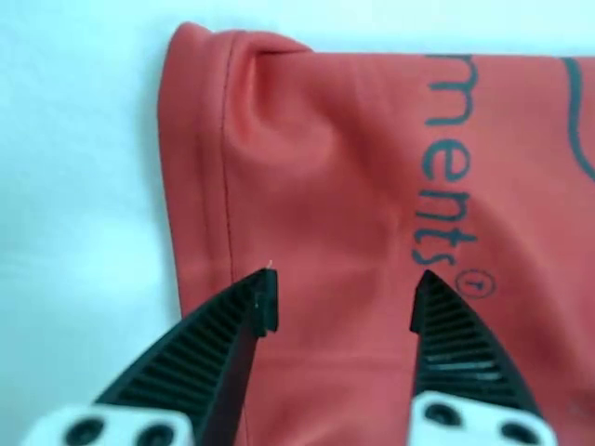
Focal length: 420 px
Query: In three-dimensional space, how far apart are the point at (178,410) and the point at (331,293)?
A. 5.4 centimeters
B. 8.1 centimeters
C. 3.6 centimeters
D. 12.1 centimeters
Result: B.
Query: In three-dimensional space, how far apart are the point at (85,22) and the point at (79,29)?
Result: 0.3 centimeters
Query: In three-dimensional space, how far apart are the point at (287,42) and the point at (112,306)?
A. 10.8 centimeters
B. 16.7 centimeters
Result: A.
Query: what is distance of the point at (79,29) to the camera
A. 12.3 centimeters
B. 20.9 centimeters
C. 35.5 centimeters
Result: A.
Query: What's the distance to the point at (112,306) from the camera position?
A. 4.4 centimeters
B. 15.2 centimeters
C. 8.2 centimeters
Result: B.
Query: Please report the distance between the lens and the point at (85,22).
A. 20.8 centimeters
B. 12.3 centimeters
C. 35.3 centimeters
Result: B.
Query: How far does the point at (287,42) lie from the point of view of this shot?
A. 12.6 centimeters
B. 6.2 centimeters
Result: A.
